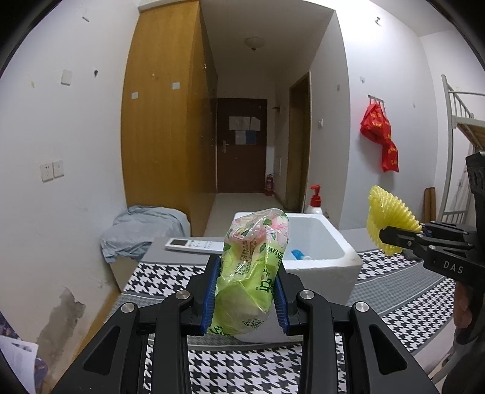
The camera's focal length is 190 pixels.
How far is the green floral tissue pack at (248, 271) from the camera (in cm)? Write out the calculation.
Actual size ≈ 3.4 cm
Edge pixels: (214, 264), (275, 278)
Size in the image = √((275 − 214)² + (278 − 264)²) = 63 px
Depth = focal length × actual size / size in the image = 190 × 3.4 / 63 = 10.3 cm
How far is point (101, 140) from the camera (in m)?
0.949
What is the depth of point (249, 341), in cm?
24.3
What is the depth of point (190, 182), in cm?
150.2
